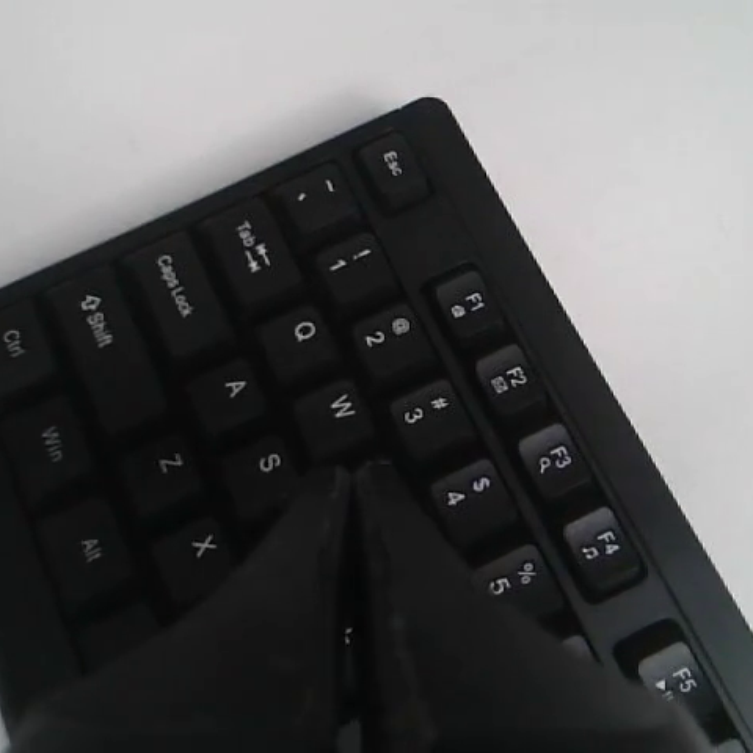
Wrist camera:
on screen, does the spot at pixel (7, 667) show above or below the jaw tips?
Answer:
below
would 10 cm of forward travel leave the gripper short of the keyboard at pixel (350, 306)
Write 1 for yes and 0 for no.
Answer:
0
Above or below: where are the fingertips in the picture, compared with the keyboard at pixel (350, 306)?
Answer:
below
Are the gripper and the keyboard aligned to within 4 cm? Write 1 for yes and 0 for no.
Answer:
1
